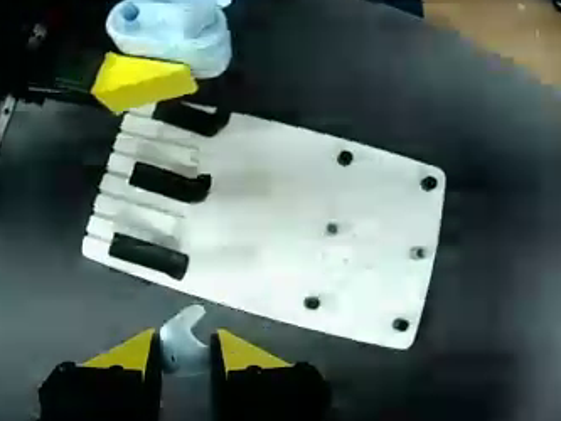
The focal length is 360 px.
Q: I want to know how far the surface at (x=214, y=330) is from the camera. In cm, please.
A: 27.6 centimetres
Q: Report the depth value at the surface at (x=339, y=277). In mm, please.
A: 283 millimetres
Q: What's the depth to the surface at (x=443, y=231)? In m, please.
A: 0.303 metres
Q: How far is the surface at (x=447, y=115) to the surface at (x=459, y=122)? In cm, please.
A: 1.5 centimetres
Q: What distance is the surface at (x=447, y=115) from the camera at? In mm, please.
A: 325 millimetres
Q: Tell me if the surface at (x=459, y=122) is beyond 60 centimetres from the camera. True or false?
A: false
